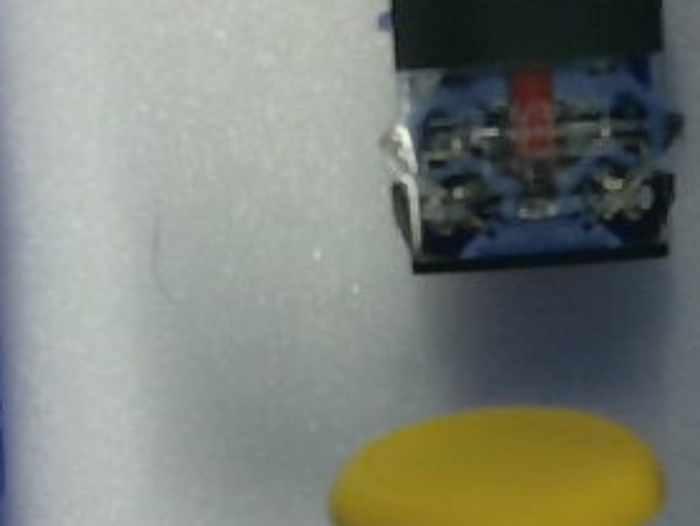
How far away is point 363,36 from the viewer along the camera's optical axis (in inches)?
6.77

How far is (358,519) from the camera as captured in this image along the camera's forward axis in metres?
0.141

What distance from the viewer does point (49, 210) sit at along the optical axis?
0.588ft

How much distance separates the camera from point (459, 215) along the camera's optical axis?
14.4 centimetres

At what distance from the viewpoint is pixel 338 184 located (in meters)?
0.175

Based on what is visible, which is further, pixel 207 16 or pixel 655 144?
pixel 207 16

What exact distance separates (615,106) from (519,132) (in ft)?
0.040

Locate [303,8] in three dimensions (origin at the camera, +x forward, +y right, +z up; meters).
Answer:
(0.172, -0.007, 0.037)

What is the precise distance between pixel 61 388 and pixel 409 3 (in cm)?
8.3

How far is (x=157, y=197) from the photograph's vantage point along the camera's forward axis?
17.8 centimetres

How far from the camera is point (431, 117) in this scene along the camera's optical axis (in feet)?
0.468

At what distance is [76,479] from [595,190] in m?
0.093

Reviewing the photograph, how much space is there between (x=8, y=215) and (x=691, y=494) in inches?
4.38

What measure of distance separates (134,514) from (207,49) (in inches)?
2.83

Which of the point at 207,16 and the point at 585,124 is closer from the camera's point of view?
the point at 585,124

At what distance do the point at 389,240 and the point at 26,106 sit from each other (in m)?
0.057

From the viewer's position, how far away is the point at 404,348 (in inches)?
6.96

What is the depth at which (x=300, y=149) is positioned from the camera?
17.5cm

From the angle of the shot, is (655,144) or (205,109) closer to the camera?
(655,144)

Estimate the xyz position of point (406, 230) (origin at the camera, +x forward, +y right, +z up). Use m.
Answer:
(0.148, 0.007, 0.004)

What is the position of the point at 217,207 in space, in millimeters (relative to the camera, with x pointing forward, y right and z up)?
(177, -20, 8)
